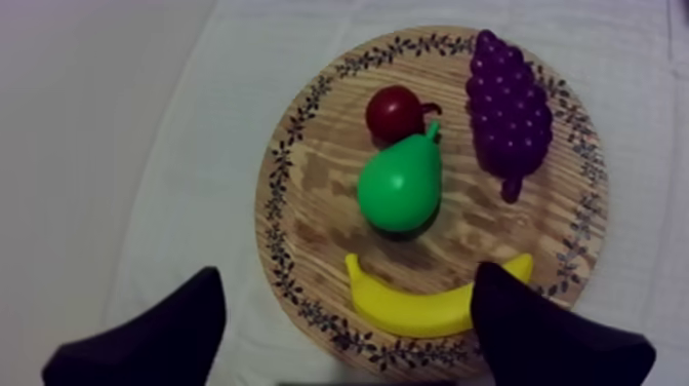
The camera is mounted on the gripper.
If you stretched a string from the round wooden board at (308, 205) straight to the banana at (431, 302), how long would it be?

About 160 mm

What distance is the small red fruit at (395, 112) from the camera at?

About 327 mm

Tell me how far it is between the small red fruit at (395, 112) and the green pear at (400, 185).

About 70 mm

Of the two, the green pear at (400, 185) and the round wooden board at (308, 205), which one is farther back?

The round wooden board

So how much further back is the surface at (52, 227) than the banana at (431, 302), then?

About 121 mm

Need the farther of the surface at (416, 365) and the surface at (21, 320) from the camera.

The surface at (21, 320)

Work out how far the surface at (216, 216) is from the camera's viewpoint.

About 437 mm

